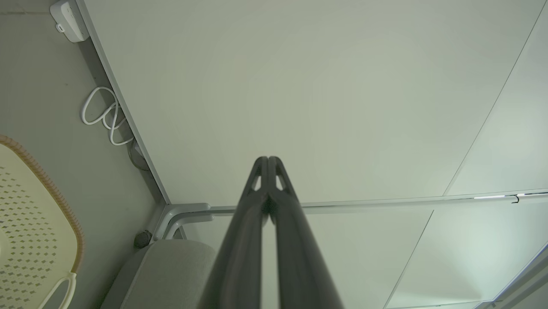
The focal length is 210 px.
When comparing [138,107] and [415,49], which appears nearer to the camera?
[415,49]

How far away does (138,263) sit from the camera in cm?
61.7

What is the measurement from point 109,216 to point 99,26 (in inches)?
21.69

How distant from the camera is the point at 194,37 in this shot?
21.31 inches

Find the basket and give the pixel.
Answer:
[38,223]

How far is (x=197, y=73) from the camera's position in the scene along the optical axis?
592mm

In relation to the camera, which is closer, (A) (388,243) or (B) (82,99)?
(B) (82,99)

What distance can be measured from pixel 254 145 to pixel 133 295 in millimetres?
537

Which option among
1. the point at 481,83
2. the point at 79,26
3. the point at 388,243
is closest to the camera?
the point at 79,26

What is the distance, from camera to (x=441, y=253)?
109.3 centimetres

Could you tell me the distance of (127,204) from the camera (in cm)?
73.3

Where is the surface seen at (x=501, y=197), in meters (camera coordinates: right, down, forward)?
(1.002, 0.221, 0.866)

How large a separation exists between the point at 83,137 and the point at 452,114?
1.126 meters

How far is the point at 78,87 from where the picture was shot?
56.2 cm

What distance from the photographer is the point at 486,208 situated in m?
0.895

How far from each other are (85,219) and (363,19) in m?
0.911

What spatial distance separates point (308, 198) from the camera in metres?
0.879

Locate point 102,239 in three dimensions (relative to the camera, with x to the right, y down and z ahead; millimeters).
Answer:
(-514, 278, 614)
